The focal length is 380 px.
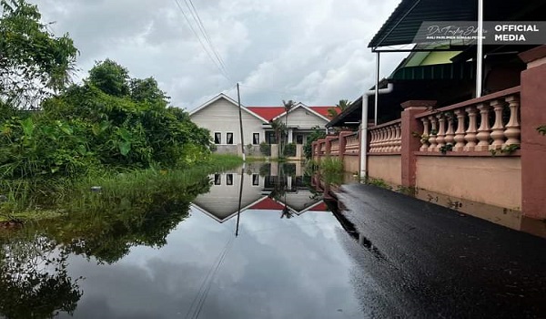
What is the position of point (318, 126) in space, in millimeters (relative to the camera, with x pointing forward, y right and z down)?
(44125, 5172, -3814)

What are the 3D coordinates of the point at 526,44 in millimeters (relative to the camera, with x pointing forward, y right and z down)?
(9961, 6570, -2984)

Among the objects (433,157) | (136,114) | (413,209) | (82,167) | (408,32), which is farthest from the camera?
(136,114)

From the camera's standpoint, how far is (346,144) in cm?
1734

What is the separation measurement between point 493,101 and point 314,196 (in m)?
4.41

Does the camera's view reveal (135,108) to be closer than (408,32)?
No

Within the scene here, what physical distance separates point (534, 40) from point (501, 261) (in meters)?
8.87

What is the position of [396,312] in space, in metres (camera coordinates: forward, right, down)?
(2.42, 0.78, 0.96)

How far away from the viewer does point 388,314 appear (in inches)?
94.7

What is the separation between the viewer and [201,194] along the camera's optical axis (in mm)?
9305

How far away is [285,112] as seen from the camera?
149 feet

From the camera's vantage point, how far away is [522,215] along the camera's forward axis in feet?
15.7

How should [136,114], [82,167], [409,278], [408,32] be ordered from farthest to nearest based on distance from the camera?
[136,114] > [408,32] > [82,167] > [409,278]

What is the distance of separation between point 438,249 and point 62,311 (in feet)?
10.6

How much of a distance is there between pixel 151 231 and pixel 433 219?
3.75 m

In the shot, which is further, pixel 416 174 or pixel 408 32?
pixel 408 32

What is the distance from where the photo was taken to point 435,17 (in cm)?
1067

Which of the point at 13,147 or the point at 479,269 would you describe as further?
the point at 13,147

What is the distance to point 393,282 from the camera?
294cm

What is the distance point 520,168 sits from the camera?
195 inches

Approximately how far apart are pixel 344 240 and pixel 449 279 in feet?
5.45

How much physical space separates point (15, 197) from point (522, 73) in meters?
7.96

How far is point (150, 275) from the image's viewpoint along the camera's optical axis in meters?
3.41
